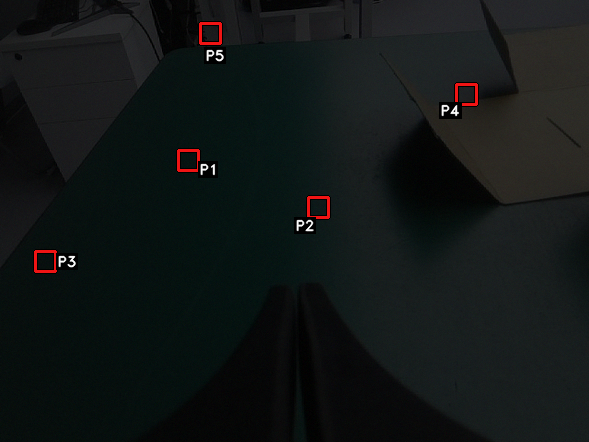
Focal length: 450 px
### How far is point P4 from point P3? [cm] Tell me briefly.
About 47.9 cm, straight-line.

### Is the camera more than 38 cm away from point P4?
Yes.

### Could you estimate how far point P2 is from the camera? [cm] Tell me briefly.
Estimated at 41.0 cm.

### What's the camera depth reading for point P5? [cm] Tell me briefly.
211.2 cm, roughly.

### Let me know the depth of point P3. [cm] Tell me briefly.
About 38.9 cm from the camera.

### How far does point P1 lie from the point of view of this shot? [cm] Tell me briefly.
The depth is 48.9 cm.

